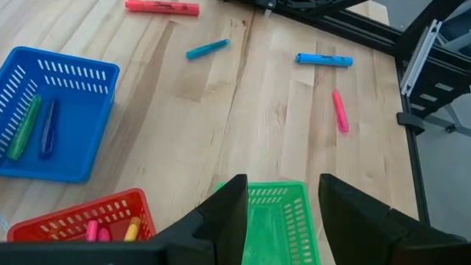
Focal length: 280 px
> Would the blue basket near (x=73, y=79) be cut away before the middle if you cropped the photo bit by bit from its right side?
no
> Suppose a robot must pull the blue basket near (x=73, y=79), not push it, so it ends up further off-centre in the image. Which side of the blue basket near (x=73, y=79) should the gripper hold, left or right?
left
